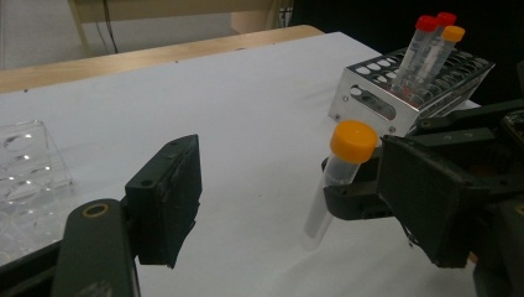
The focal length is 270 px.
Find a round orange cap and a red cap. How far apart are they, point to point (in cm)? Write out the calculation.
Round orange cap: at (354, 139), depth ≈ 13.1 cm
Red cap: at (426, 22), depth ≈ 30.6 cm
Difference in the image plane ≈ 20.1 cm
Depth difference = 30.6 - 13.1 = 17.5 cm
Straight-line distance = sqrt(difference in the image plane^2 + depth difference^2) = sqrt(20.1^2 + 17.5^2) = 26.7 cm
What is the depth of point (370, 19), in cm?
112.3
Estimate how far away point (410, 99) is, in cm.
29.4
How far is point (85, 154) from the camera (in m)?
0.277
